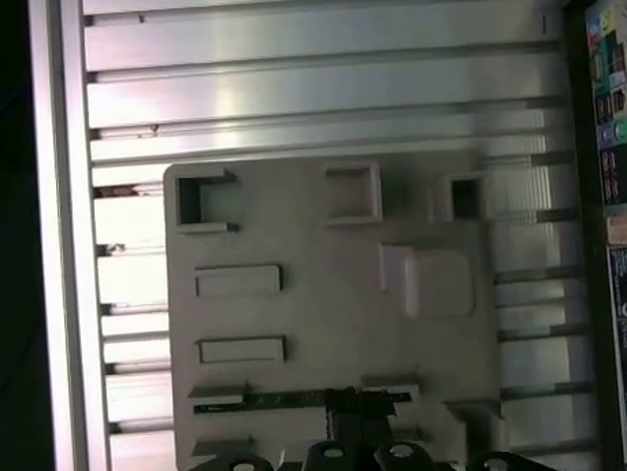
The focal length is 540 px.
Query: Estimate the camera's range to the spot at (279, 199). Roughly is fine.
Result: approximately 36 cm
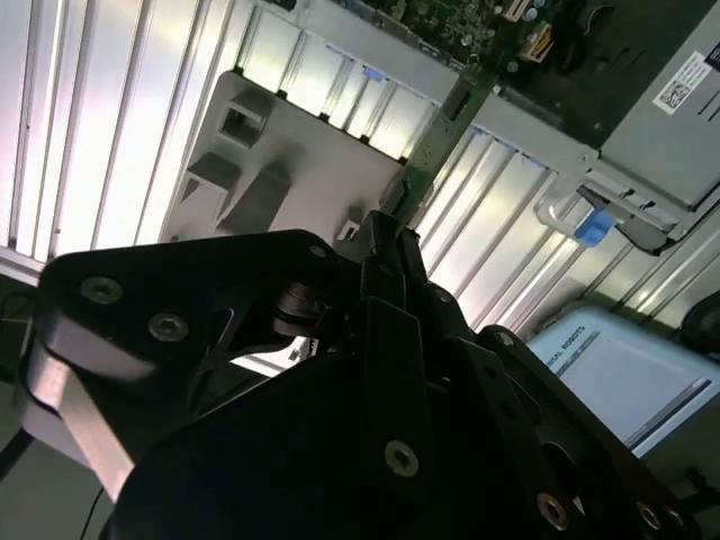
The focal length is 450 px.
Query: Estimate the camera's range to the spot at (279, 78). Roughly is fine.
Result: approximately 37 cm
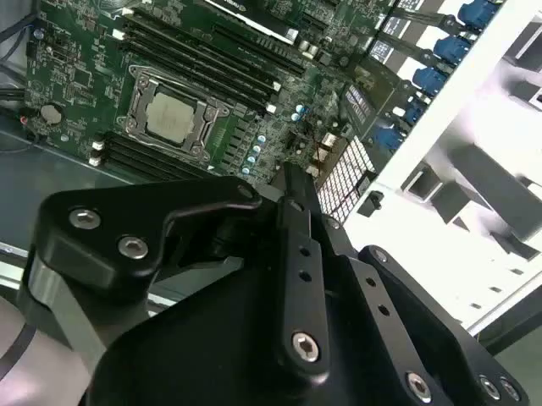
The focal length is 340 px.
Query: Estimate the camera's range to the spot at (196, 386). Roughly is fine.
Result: approximately 6 cm
